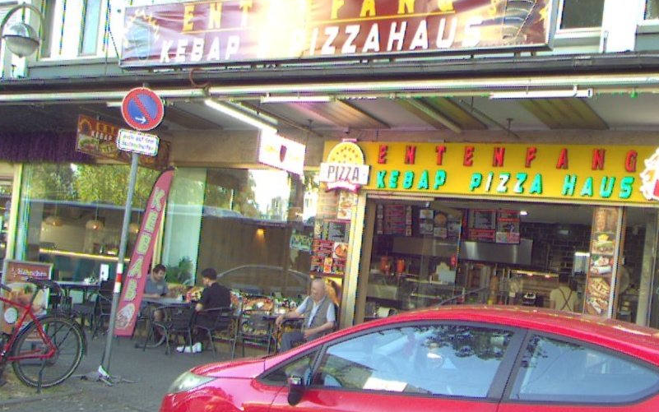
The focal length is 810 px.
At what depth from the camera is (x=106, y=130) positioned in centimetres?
1234

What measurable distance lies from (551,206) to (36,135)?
9559 millimetres

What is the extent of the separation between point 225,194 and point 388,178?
376cm

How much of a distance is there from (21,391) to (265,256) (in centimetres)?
740

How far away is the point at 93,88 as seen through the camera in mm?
11722

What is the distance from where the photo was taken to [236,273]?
1421 centimetres

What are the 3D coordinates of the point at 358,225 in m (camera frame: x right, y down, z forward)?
(0.41, 0.28, 11.35)

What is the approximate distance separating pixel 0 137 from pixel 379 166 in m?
8.07

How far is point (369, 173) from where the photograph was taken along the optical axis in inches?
439

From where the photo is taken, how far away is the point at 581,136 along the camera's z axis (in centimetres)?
979

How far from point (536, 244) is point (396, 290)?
3168 millimetres

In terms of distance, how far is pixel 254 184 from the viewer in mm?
12548

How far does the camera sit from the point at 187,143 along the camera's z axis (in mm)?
13332

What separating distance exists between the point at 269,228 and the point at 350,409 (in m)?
8.24

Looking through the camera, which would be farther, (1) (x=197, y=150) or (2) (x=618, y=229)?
(1) (x=197, y=150)

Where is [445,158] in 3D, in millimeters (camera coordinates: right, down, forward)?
(1532, -590, 10664)

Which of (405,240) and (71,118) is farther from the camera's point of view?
(405,240)

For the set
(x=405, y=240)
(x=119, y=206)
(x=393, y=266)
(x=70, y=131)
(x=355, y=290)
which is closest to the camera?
(x=355, y=290)

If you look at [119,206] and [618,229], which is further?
[119,206]

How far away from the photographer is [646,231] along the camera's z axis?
1483 centimetres

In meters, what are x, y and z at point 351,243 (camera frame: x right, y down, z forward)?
(0.32, 0.51, 11.35)

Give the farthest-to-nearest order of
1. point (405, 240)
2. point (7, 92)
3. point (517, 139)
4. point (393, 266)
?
point (393, 266) > point (405, 240) > point (7, 92) > point (517, 139)

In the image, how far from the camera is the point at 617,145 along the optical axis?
31.2 feet
